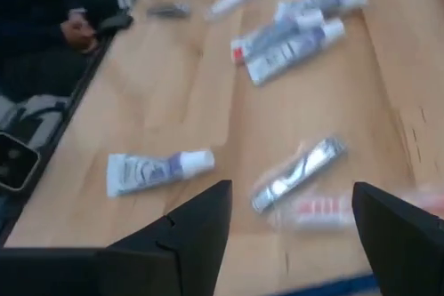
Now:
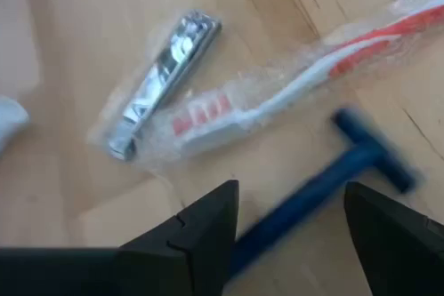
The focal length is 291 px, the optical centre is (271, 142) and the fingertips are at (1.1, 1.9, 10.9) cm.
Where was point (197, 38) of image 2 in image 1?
[330, 155]
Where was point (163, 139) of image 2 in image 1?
[289, 211]
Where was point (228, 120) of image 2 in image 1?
[333, 218]
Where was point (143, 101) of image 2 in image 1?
[286, 180]
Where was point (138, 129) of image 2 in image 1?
[277, 198]
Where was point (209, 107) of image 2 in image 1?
[325, 205]
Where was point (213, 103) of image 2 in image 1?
[329, 204]
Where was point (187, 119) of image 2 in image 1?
[309, 206]
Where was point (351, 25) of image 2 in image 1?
[441, 182]
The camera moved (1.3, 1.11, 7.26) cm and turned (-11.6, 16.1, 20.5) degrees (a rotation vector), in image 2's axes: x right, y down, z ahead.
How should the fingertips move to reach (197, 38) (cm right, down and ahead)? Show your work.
Match in image 1: (330, 155)
Lens distortion: small
With the camera's turn undone = (330, 155) rotated by (11.6, -16.1, -20.5) degrees = (239, 90)
Parallax in y = 90 − 38 = 52 px
Pixels from centre = 90 − 142 = -52 px
Depth = (focal length × move down − pixels from centre × move ahead) / parallax = (291 × 1.11 − (-52) × 7.26) / 52 = (323.01 − (-377.52)) / 52 = 700.53 / 52 = 13.5 cm
Right of the camera = (x − centre x) × depth / focal length = (197 − 271) × 13.5 / 291 = -3.4 cm
Down from the camera = (y − centre y) × depth / focal length = (38 − 142) × 13.5 / 291 = -4.8 cm
From the fingertips = (right, down, depth) − fingertips = (-3.4, -4.8, 13.5) − (1.1, 1.9, 10.9) = (-4.5, -6.7, 2.6) cm
Between the fingers? no
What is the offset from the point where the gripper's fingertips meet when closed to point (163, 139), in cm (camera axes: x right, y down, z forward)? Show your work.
Match in image 1: (289, 211)
Lens distortion: small
With the camera's turn undone = (289, 211) rotated by (11.6, -16.1, -20.5) degrees = (221, 156)
Parallax in x = 221 − 163 = 58 px
Pixels from centre = 221 − 271 = -50 px
Depth = (focal length × move right − pixels from centre × move ahead) / parallax = (291 × 1.3 − (-50) × 7.26) / 58 = (378.3 − (-363)) / 58 = 741.3 / 58 = 12.8 cm
Right of the camera = (x − centre x) × depth / focal length = (163 − 271) × 12.8 / 291 = -4.8 cm
Down from the camera = (y − centre y) × depth / focal length = (139 − 142) × 12.8 / 291 = -0.1 cm
From the fingertips = (right, down, depth) − fingertips = (-4.8, -0.1, 12.8) − (1.1, 1.9, 10.9) = (-5.9, -2.0, 1.9) cm
Between the fingers? no
